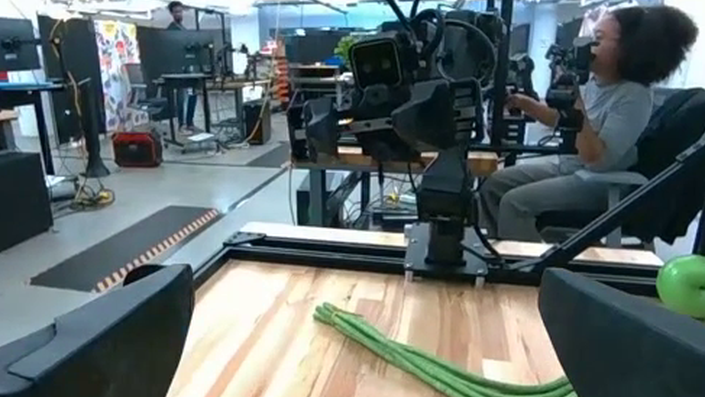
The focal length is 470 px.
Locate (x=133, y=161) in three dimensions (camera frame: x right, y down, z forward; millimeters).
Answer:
(-2384, -401, 5015)

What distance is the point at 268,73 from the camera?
5.324 m

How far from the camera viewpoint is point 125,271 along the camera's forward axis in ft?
8.811

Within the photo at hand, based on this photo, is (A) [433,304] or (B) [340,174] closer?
(A) [433,304]

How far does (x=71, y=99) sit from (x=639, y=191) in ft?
15.017

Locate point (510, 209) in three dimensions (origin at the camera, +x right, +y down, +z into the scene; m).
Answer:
(0.577, 0.041, 1.740)

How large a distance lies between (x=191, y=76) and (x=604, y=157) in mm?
4562

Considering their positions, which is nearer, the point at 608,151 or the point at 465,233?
the point at 465,233

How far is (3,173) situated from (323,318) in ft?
10.617

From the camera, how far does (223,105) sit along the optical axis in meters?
5.751

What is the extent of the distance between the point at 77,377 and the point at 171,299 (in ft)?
0.094

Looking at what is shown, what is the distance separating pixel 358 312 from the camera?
0.632 meters

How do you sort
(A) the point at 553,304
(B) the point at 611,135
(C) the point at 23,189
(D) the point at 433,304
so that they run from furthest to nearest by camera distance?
(C) the point at 23,189, (B) the point at 611,135, (D) the point at 433,304, (A) the point at 553,304

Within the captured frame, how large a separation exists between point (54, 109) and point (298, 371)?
4.463m

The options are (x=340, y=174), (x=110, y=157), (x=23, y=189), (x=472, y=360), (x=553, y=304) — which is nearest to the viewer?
(x=553, y=304)

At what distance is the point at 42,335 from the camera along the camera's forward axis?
0.223 feet

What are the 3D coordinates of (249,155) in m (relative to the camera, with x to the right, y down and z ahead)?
(-1.187, -0.490, 5.375)

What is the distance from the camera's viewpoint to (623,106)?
1.610 meters

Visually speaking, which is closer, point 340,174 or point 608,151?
point 608,151

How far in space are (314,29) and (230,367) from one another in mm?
5021

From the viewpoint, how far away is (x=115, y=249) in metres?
2.980

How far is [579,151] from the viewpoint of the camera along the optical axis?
5.590ft

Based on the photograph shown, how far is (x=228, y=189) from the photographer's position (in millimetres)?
4234
